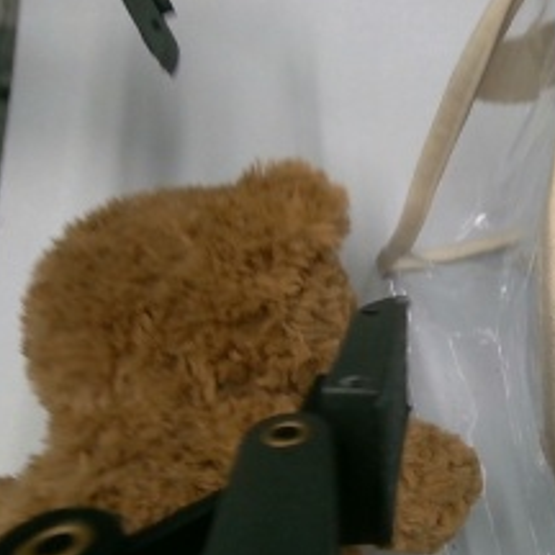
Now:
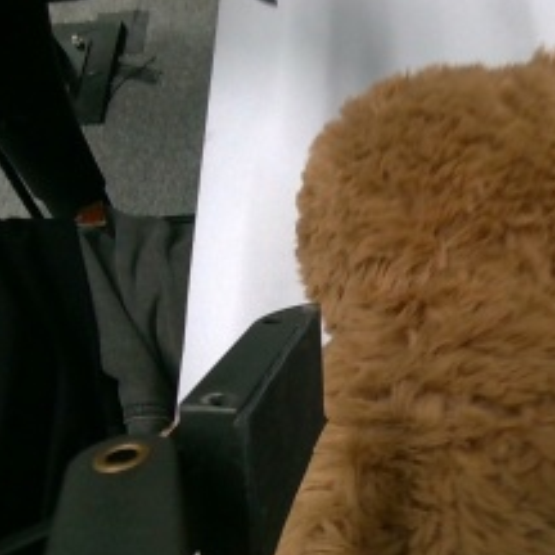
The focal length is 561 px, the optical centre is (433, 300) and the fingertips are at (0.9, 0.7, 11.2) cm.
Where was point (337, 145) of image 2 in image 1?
[39, 279]
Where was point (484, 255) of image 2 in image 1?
[152, 380]
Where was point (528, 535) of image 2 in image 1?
out of view
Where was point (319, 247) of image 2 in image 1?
[35, 370]
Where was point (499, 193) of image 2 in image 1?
[160, 328]
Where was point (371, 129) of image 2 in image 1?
[64, 267]
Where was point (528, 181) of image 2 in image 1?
[189, 313]
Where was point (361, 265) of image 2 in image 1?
[55, 392]
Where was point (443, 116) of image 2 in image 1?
[125, 256]
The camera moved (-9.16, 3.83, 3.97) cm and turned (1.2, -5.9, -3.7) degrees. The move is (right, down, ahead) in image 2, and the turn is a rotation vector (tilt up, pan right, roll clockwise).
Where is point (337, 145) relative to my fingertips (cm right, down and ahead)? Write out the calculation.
Same point in image 1: (39, 279)
Lens distortion: small
With the camera's turn undone = (39, 279) rotated by (-1.2, 5.9, 3.7) degrees = (122, 270)
Disparity in x = 122 - 337 = -215 px
Pixels from centre = 122 - 433 = -311 px
Depth = (focal length * move right - pixels from centre * move ahead) / disparity = (561 * (-9.16) - (-311) * 3.97) / (-215) = (-5138.76 - (-1234.67)) / (-215) = -3904.09 / (-215) = 18.2 cm
Right of the camera = (x - centre x) * depth / focal length = (337 - 433) * 18.2 / 561 = -3.1 cm
Down from the camera = (y - centre y) * depth / focal length = (145 - 300) * 18.2 / 561 = -5.0 cm
From the fingertips = (right, down, depth) - fingertips = (-3.1, -5.0, 18.2) - (0.9, 0.7, 11.2) = (-4.0, -5.7, 7.0) cm
Between the fingers? no
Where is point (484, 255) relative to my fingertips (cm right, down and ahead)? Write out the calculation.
Same point in image 1: (152, 380)
Lens distortion: small
With the camera's turn undone = (152, 380) rotated by (-1.2, 5.9, 3.7) degrees = (216, 372)
Disparity in x = 216 - 484 = -268 px
Pixels from centre = 216 - 433 = -217 px
Depth = (focal length * move right - pixels from centre * move ahead) / disparity = (561 * (-9.16) - (-217) * 3.97) / (-268) = (-5138.76 - (-861.49)) / (-268) = -4277.27 / (-268) = 16.0 cm
Right of the camera = (x - centre x) * depth / focal length = (484 - 433) * 16.0 / 561 = 1.5 cm
Down from the camera = (y - centre y) * depth / focal length = (255 - 300) * 16.0 / 561 = -1.3 cm
From the fingertips = (right, down, depth) - fingertips = (1.5, -1.3, 16.0) - (0.9, 0.7, 11.2) = (0.6, -2.0, 4.8) cm
Between the fingers? no
